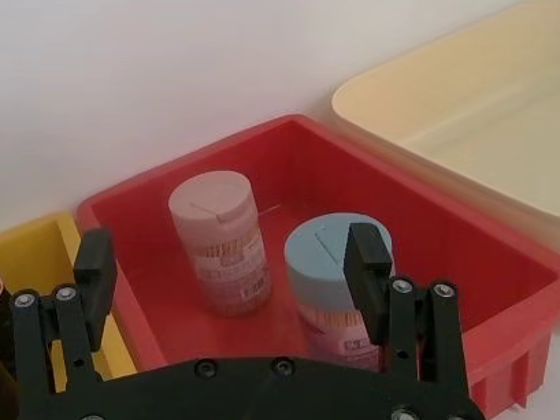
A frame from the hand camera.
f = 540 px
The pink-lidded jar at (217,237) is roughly 4.7 centimeters across.
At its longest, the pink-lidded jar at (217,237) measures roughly 9.1 centimeters.
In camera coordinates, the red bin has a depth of 25.3 centimeters.
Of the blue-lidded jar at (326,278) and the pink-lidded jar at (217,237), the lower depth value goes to the blue-lidded jar.
